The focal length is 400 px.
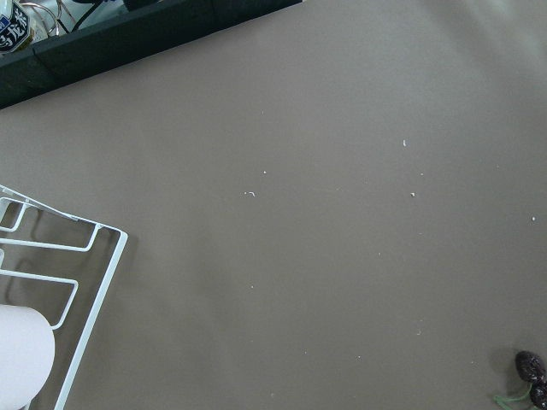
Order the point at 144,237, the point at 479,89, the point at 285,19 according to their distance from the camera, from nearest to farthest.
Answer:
the point at 144,237
the point at 479,89
the point at 285,19

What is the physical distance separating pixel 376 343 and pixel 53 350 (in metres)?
0.26

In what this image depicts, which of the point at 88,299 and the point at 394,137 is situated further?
the point at 394,137

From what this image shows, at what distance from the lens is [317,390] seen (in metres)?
0.35

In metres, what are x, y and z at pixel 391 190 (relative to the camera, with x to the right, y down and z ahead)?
(0.117, -0.017, 0.398)

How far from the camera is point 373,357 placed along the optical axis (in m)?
0.36

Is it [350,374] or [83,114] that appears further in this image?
[83,114]

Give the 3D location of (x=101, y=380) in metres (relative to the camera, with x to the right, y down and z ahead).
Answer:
(-0.155, 0.156, 0.356)

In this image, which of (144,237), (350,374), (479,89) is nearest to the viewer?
(350,374)

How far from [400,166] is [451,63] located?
13.6 cm

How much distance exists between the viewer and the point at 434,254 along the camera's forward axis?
0.38 meters

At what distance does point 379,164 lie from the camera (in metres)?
0.41

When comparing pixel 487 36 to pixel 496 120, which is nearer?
pixel 496 120

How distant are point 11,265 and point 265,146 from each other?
0.901 feet

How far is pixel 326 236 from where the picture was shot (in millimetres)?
387

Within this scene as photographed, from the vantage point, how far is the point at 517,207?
390 millimetres

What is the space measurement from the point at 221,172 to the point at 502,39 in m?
0.34

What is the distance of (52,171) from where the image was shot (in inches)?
16.19

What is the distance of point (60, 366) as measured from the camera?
0.36 metres

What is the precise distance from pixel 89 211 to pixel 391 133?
0.32 metres

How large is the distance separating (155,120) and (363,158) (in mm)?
223

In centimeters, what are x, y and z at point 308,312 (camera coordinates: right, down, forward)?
(3.2, 9.7, 36.8)

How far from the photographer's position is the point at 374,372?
1.158ft
